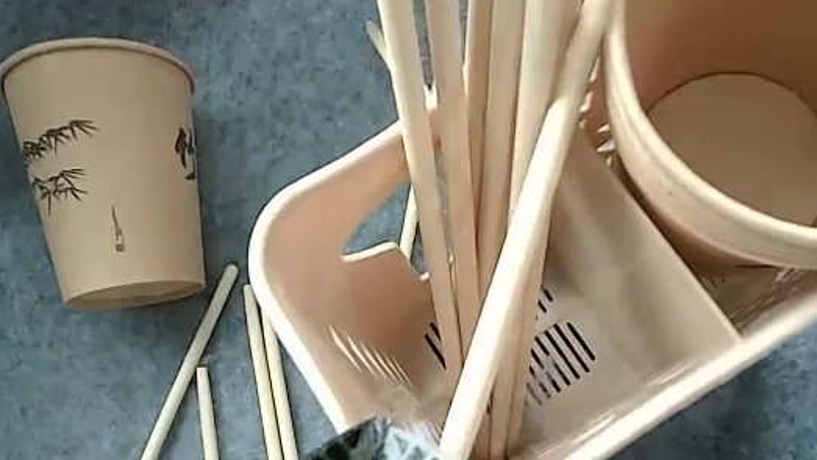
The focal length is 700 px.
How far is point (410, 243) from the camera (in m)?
0.299
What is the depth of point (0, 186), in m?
0.331
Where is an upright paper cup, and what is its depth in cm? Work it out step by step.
Location: (107, 171)
Edges: (92, 38), (107, 307)
Size in the image = sqrt((107 - 92)^2 + (307 - 38)^2) = 269 px
Real size ≈ 10.1 cm
Depth = focal length * real size / size in the image = 700 * 10.1 / 269 = 26.3 cm
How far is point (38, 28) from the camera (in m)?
0.341
